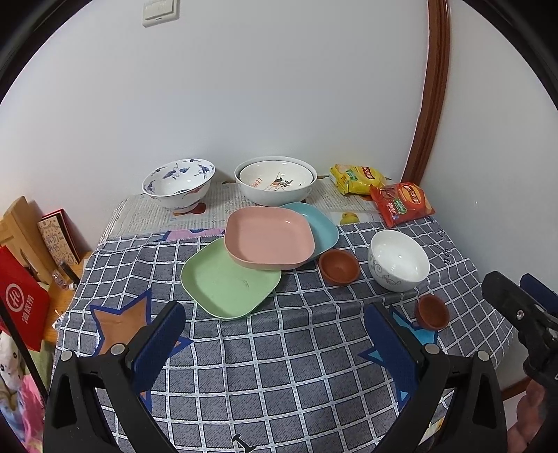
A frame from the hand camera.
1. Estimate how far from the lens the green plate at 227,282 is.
34.4 centimeters
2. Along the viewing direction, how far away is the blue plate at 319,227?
43.5 centimeters
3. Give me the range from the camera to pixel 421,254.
34.0 centimeters
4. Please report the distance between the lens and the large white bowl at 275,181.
56.6 centimeters
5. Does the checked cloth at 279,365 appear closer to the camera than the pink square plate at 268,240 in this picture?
yes
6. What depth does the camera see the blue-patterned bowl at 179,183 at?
51.9 centimeters
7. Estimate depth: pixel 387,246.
37.7 centimeters
